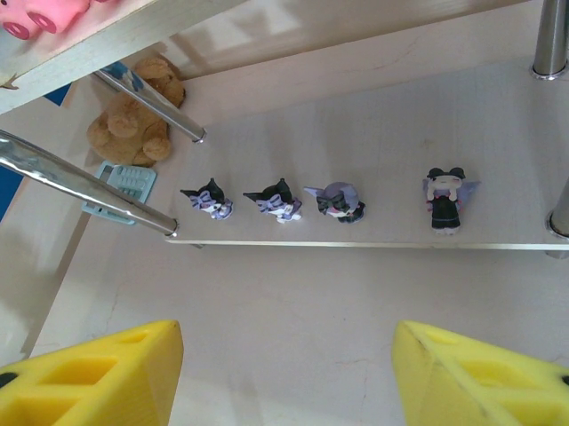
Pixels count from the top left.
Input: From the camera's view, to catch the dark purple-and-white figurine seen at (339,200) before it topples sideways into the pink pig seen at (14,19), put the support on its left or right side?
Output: left
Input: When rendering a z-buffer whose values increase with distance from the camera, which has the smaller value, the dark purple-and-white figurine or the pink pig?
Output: the pink pig
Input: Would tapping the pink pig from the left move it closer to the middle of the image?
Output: yes
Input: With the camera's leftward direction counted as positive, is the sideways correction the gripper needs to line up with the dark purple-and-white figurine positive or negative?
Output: negative
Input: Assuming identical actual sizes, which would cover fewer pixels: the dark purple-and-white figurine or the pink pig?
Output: the dark purple-and-white figurine
